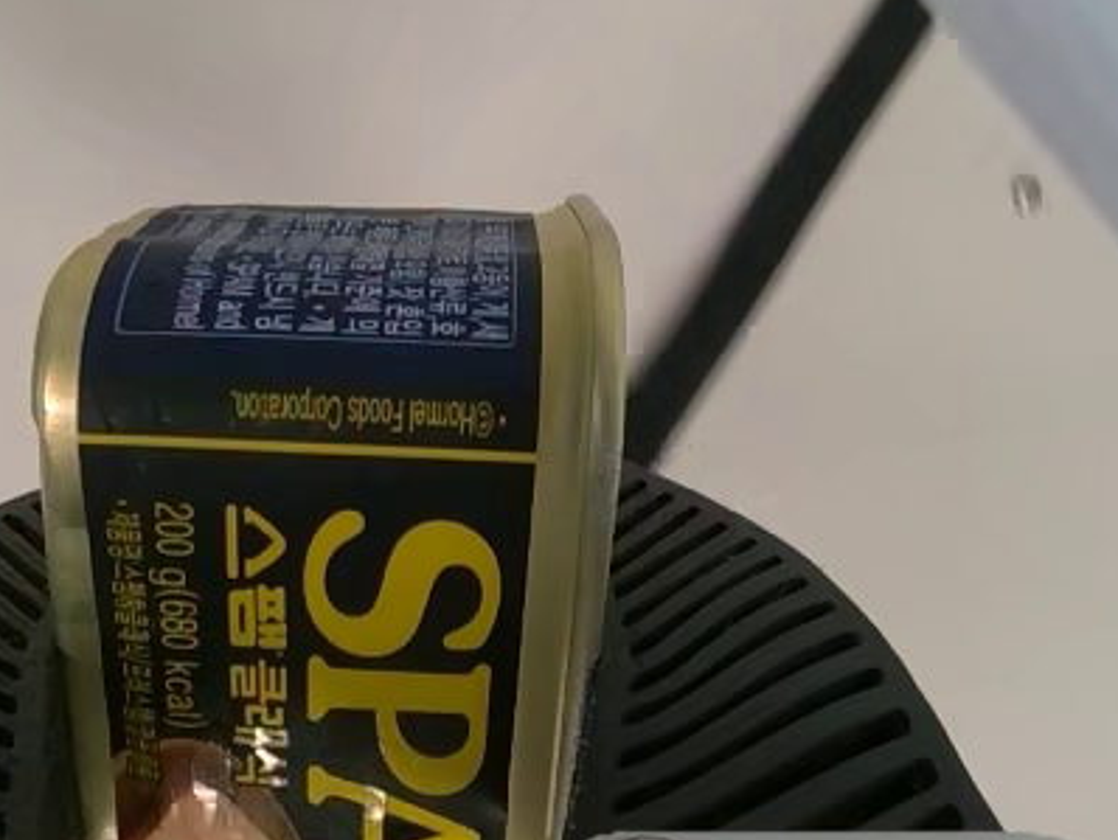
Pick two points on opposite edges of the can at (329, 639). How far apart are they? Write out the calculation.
Real size ≈ 4.5 cm
Opposite edges: (60, 639), (596, 639)
Apparent size = 596 - 60 = 536 px
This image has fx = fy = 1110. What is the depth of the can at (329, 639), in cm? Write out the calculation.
Distance from the camera = focal length · real size / apparent size = 1110 · 4.5 / 536 = 9.3 cm
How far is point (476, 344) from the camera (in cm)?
8.6
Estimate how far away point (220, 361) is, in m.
0.086
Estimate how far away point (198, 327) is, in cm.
8.7
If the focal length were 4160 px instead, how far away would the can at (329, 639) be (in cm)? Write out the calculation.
Distance from the camera = focal length · real size / apparent size = 4160 · 4.5 / 536 = 34.9 cm
